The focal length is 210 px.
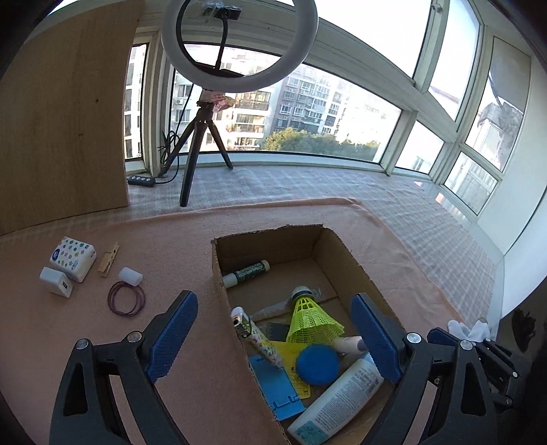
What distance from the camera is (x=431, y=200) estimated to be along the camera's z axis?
79.3 cm

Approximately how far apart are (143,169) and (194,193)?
0.161m

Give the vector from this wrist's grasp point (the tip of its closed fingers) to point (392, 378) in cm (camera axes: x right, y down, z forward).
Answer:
(4.3, 1.8, -7.6)

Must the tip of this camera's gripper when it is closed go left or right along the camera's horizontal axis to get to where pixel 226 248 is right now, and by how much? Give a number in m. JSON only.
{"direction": "left", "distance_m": 0.057}

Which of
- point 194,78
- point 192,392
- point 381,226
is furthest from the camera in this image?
point 381,226

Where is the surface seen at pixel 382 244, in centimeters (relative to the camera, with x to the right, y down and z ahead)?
(23.0, 2.5, 40.9)

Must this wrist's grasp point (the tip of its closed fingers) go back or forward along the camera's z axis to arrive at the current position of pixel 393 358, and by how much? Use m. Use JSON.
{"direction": "back", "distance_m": 0.071}

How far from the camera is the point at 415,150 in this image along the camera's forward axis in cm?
91.2

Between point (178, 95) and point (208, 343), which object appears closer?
point (208, 343)

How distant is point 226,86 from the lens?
0.913 feet

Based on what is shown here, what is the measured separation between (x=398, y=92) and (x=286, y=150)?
0.476m

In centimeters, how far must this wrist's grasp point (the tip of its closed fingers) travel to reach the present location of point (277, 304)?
13.7

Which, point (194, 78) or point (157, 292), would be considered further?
point (194, 78)

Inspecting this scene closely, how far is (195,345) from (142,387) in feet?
0.582

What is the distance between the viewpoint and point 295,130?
57.8cm

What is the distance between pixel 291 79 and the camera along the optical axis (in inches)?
17.80

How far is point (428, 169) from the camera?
1.110m

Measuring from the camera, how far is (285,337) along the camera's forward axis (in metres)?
0.222

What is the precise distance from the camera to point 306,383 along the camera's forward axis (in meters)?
0.178

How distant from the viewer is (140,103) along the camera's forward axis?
327mm

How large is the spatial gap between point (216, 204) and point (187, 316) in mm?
319

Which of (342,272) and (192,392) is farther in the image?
(342,272)

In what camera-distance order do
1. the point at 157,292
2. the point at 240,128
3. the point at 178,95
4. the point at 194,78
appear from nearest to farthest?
1. the point at 157,292
2. the point at 194,78
3. the point at 178,95
4. the point at 240,128

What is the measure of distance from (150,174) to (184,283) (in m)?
0.311

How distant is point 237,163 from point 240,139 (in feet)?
0.236

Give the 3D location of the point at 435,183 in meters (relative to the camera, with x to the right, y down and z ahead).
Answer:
(1.125, -0.347, 1.137)

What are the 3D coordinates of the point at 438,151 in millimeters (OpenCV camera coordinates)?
(1109, -553, 1024)
